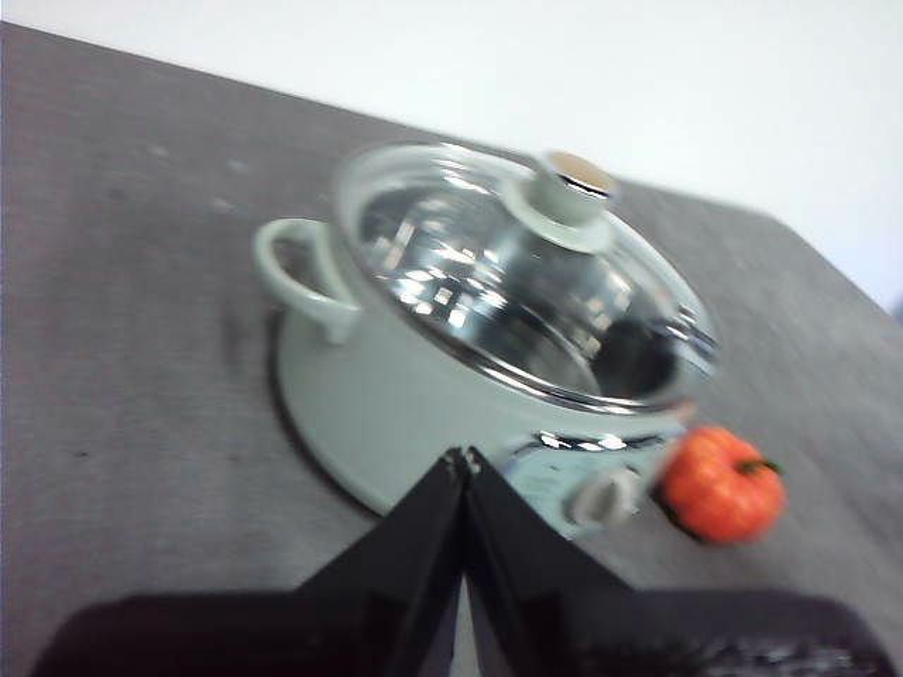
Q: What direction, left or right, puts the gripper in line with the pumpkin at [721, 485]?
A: Right
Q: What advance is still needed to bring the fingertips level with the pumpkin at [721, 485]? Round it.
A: 26 cm
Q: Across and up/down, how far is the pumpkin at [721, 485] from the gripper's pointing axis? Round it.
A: 17 cm right / 17 cm down
